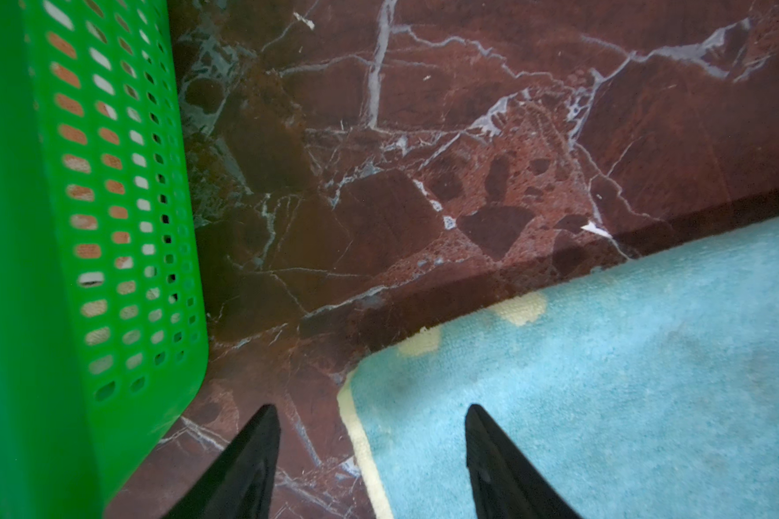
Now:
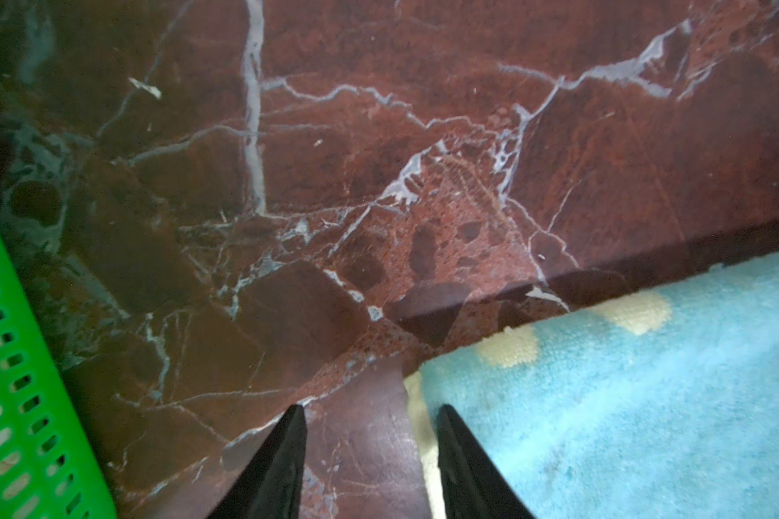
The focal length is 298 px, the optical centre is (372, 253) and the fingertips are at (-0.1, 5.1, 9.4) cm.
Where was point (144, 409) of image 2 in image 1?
[246, 273]
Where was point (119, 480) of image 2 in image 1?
[212, 330]
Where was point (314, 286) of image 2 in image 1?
[402, 192]
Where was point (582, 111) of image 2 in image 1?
[648, 81]
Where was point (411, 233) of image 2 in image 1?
[490, 160]
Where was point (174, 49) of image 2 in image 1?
out of view
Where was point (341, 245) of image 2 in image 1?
[431, 161]
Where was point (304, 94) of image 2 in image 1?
[423, 39]
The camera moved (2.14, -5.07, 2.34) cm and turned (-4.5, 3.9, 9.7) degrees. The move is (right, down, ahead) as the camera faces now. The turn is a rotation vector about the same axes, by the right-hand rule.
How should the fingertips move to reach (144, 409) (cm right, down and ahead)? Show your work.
Match in image 1: (246, 273)
Lens distortion: small
Corrected for the turn = (246, 273) rotated by (4.5, -3.9, -9.7) degrees = (226, 273)
Parallax in y = 273 − 409 = -136 px
Pixels from centre = 273 − 253 = 20 px
Depth = (focal length × move down − pixels from centre × move ahead) / parallax = (298 × (-5.07) − 20 × 2.34) / (-136) = (-1510.86 − 46.8) / (-136) = -1557.66 / (-136) = 11.5 cm
Right of the camera ≈ -8.8 cm
Down from the camera ≈ 5.7 cm
From the fingertips = (right, down, depth) − fingertips = (-8.8, 5.7, 11.5) − (-0.1, 5.1, 9.4) = (-8.7, 0.6, 2.1) cm
Between the fingers? no
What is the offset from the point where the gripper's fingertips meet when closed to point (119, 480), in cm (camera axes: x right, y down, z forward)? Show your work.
Match in image 1: (212, 330)
Lens distortion: small
Corrected for the turn = (212, 330) rotated by (4.5, -3.9, -9.7) degrees = (202, 336)
Parallax in y = 336 − 480 = -144 px
Pixels from centre = 336 − 253 = 83 px
Depth = (focal length × move down − pixels from centre × move ahead) / parallax = (298 × (-5.07) − 83 × 2.34) / (-144) = (-1510.86 − 194.22) / (-144) = -1705.08 / (-144) = 11.8 cm
Right of the camera ≈ -10.1 cm
Down from the camera ≈ 8.5 cm
From the fingertips = (right, down, depth) − fingertips = (-10.1, 8.5, 11.8) − (-0.1, 5.1, 9.4) = (-10.0, 3.4, 2.4) cm
Between the fingers? no
